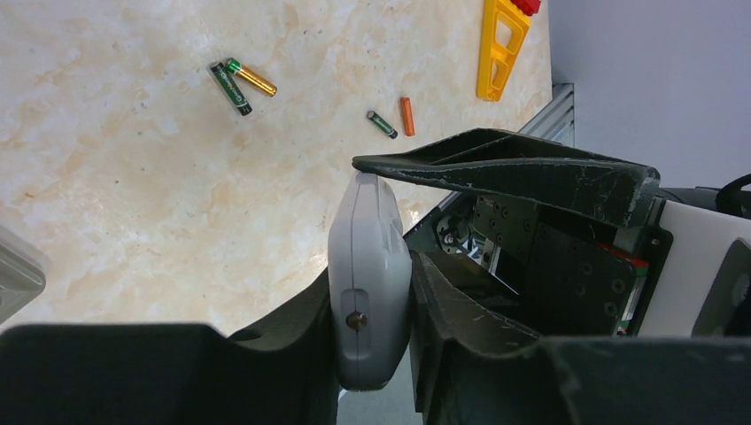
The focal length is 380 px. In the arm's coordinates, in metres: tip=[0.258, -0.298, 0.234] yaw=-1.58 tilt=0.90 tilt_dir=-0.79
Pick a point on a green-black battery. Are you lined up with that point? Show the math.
Green-black battery: pixel (220, 73)
Where the gripper would land if lowered straight down: (199, 179)
Gap right in the image ≈ 0.020 m
Gap up in the image ≈ 0.081 m
Image right, in the arm's axes = (cos(yaw), sin(yaw)) = (cos(-1.58), sin(-1.58)) = (-0.009, -1.000)
Image up, in the arm's axes = (-sin(yaw), cos(yaw)) = (1.000, -0.009)
Move = gap right * image right + gap up * image up = 0.020 * (-0.009, -1.000) + 0.081 * (1.000, -0.009) = (0.081, -0.021) m
New position = tip + move = (0.258, -0.298) + (0.081, -0.021) = (0.339, -0.319) m
Distance to move = sqrt(0.081^2 + (-0.021)^2) = 0.084 m
Lined up (within 0.02 m)? 0.084 >= 0.02, so no
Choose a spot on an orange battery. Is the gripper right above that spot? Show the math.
Orange battery: pixel (405, 102)
Where the gripper would land if lowered straight down: (199, 179)
Gap right in the image ≈ 0.221 m
Gap up in the image ≈ 0.060 m
Image right, in the arm's axes = (cos(yaw), sin(yaw)) = (cos(-1.58), sin(-1.58)) = (-0.009, -1.000)
Image up, in the arm's axes = (-sin(yaw), cos(yaw)) = (1.000, -0.009)
Move = gap right * image right + gap up * image up = 0.221 * (-0.009, -1.000) + 0.060 * (1.000, -0.009) = (0.058, -0.222) m
New position = tip + move = (0.258, -0.298) + (0.058, -0.222) = (0.316, -0.520) m
Distance to move = sqrt(0.058^2 + (-0.222)^2) = 0.229 m
Lined up (within 0.02 m)? 0.229 >= 0.02, so no
